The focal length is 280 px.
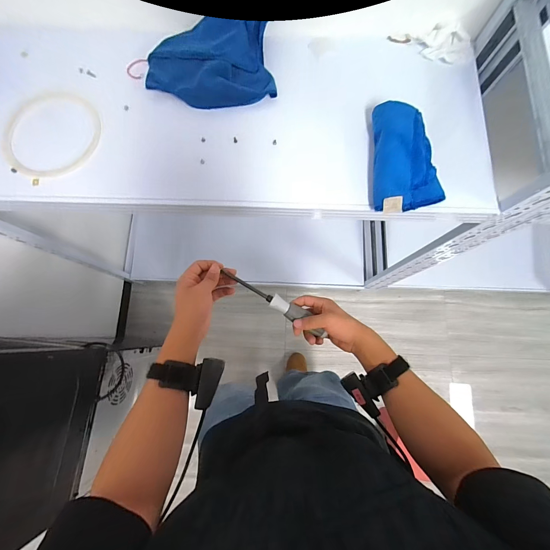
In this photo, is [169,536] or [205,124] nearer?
[169,536]

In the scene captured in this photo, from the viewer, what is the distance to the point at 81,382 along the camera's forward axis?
572mm

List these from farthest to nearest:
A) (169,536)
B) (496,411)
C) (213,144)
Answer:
(496,411) → (213,144) → (169,536)

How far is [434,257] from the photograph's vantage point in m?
0.804

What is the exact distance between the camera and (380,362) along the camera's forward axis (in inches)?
16.44

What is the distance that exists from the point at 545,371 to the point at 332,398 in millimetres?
1388

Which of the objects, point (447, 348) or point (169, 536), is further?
point (447, 348)

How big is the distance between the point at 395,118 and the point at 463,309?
126.4 centimetres

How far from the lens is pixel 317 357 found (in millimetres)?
1334

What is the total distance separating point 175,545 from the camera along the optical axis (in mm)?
255

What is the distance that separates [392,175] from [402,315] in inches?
41.74

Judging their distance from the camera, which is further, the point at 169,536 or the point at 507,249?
the point at 507,249

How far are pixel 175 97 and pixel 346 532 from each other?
27.85 inches

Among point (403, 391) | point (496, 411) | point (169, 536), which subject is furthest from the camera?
point (496, 411)

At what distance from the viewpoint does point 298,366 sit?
128.1cm

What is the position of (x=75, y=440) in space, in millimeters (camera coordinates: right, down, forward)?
(-404, 336, 562)

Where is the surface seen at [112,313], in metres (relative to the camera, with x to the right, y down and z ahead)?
(-0.713, 0.168, 1.219)

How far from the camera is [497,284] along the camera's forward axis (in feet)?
4.420

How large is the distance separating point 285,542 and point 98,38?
3.267ft

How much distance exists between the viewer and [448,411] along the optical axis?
37.7 cm

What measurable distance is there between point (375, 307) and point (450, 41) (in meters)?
0.998

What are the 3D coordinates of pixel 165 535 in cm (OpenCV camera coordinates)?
(-10.6, 25.3, 26.8)

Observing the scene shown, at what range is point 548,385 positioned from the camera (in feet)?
4.326
